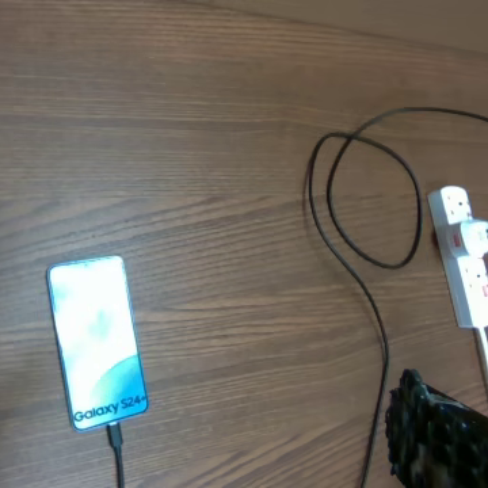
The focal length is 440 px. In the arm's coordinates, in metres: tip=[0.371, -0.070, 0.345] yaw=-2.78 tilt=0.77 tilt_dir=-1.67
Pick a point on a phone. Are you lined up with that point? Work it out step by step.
Phone: at (92, 311)
Spot straight below the gripper: (36, 355)
Error right in the picture ≈ 0.049 m
Error up in the picture ≈ 0.042 m
Picture right, in the arm's axes = (cos(yaw), sin(yaw)) = (cos(-2.78), sin(-2.78)) = (-0.935, -0.354)
Picture up, in the arm's axes = (-sin(yaw), cos(yaw)) = (0.354, -0.935)
Move = error right × picture right + error up × picture up = 0.049 × (-0.935, -0.354) + 0.042 × (0.354, -0.935) = (-0.031, -0.057) m
Goal = tip + move = (0.371, -0.070) + (-0.031, -0.057) = (0.340, -0.127) m
Length of the move = √((-0.031)² + (-0.057)²) = 0.065 m
Lined up (within 0.02 m)? 0.065 ≥ 0.02, so no
